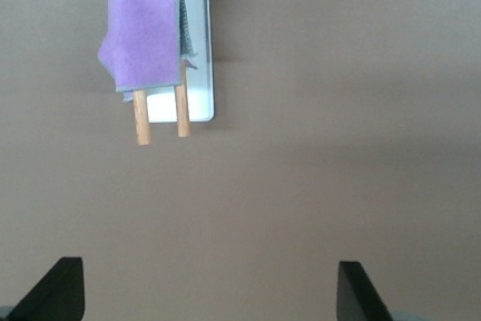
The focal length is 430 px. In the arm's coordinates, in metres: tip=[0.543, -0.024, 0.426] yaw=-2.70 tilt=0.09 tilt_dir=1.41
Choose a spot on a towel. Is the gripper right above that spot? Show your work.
Towel: at (145, 44)
Where the gripper would land: (247, 117)
Gap right in the image ≈ -0.098 m
Gap up in the image ≈ 0.098 m
Image right, in the arm's axes = (cos(yaw), sin(yaw)) = (cos(-2.70), sin(-2.70)) = (-0.904, -0.427)
Image up, in the arm's axes = (-sin(yaw), cos(yaw)) = (0.427, -0.904)
Move = gap right * image right + gap up * image up = -0.098 * (-0.904, -0.427) + 0.098 * (0.427, -0.904) = (0.130, -0.047) m
Goal = tip + move = (0.543, -0.024) + (0.130, -0.047) = (0.673, -0.071) m
Distance to move = sqrt(0.130^2 + (-0.047)^2) = 0.138 m
Lined up (within 0.02 m)? 0.138 >= 0.02, so no
